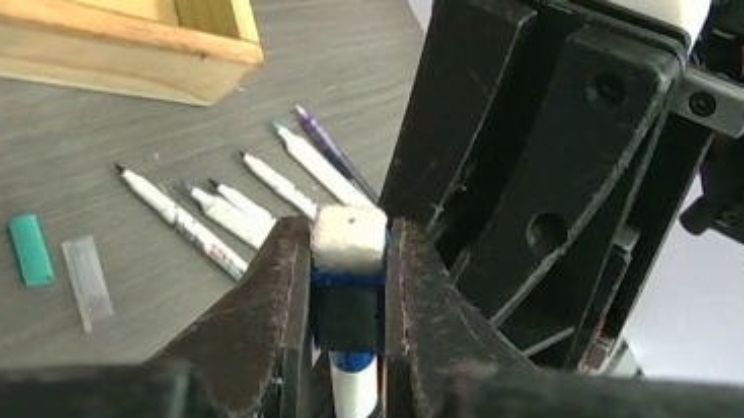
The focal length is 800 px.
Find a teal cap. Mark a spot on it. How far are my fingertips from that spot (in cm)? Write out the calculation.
Where the fingertips would meet: at (341, 239), depth ≈ 14.9 cm
Teal cap: at (25, 232), depth ≈ 35.4 cm
Forward = object depth - fingertip depth = 35.4 - 14.9 = 20.5 cm
Right of the fingertips ≈ -14.5 cm
Down from the fingertips ≈ 2.0 cm
Total distance = √(forward² + right² + down²) = √(20.5² + (-14.5)² + 2.0²) = 25.2 cm
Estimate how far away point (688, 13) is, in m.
0.17
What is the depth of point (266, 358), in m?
0.08
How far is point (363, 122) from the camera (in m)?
0.61
